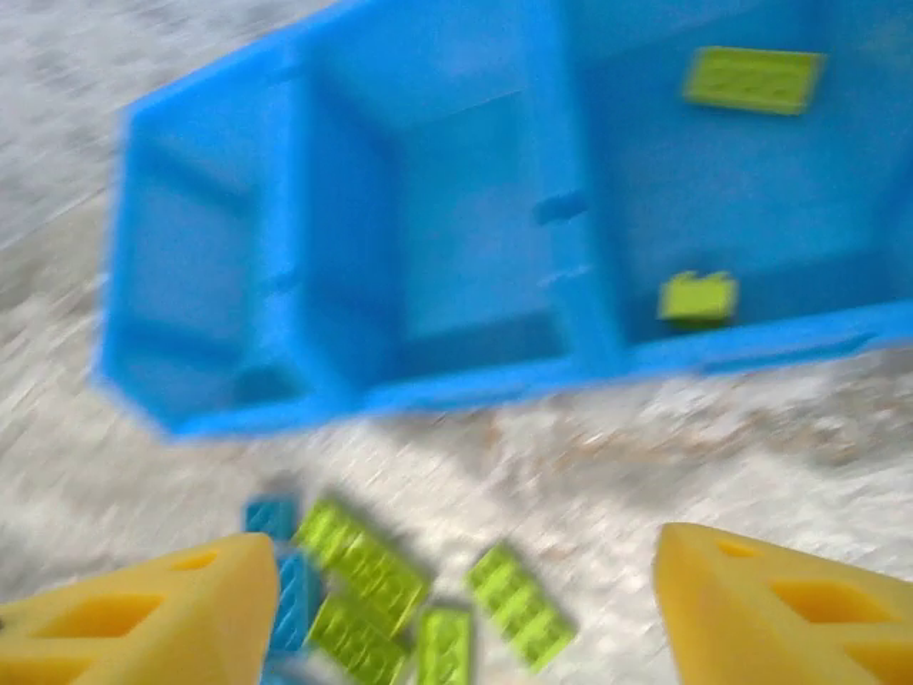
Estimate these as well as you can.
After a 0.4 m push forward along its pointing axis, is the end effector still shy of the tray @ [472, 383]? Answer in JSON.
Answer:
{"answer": false}
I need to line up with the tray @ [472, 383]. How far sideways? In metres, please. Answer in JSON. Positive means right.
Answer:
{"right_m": 0.007}
